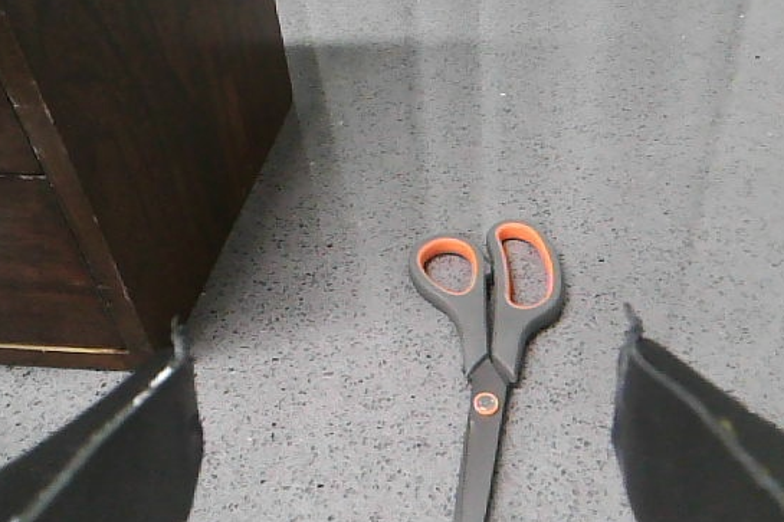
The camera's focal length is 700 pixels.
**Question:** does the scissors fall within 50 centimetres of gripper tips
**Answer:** yep

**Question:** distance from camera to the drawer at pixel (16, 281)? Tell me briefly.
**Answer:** 29.9 centimetres or so.

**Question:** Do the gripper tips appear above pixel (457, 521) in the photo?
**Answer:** Yep.

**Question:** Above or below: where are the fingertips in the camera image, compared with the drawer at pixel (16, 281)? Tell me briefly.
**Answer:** The fingertips appear below the drawer at pixel (16, 281) in the camera image.

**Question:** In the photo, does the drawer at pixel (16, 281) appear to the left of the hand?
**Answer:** yep

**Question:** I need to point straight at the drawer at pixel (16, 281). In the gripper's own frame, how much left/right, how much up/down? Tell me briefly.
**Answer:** Move the gripper 16.2 centimetres left and 6.5 centimetres down.

